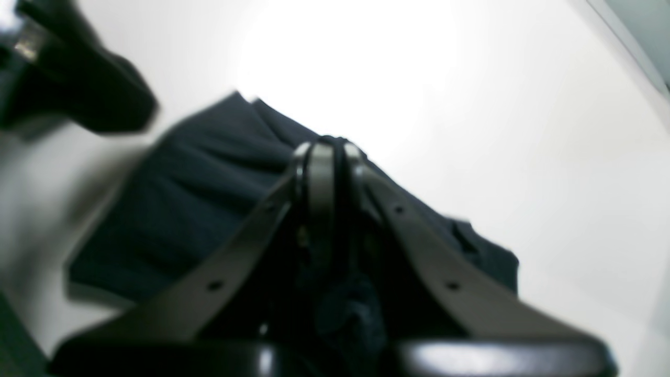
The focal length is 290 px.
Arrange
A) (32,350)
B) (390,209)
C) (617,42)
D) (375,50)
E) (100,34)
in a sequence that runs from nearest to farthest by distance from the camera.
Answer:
1. (390,209)
2. (32,350)
3. (100,34)
4. (375,50)
5. (617,42)

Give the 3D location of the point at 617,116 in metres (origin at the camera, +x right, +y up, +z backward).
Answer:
(0.375, 0.097, -0.377)

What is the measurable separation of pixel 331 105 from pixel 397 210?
0.19m

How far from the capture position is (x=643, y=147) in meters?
0.38

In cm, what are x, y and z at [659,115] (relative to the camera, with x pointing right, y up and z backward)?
(47.3, 10.7, -41.0)

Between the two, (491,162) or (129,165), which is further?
(491,162)

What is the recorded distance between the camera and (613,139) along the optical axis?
0.36 metres

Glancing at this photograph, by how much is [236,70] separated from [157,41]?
0.202ft

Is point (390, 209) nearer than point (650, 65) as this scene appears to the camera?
Yes

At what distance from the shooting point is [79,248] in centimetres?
17.4

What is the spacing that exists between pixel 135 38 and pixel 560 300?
434 millimetres

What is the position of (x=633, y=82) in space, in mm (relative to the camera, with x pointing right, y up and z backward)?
(435, 155, -411)

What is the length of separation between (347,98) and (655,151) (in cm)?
44.5

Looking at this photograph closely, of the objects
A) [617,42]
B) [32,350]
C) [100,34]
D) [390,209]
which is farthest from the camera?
[617,42]

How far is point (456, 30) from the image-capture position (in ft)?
1.07

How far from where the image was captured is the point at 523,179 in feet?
0.97

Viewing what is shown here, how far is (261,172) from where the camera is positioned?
0.21 metres

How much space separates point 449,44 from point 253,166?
258mm

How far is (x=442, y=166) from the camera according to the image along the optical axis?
27.2cm

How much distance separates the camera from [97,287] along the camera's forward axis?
0.17m

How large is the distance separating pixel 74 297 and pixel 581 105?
533 mm

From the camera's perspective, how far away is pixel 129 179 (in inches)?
7.49

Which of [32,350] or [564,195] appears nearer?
[32,350]
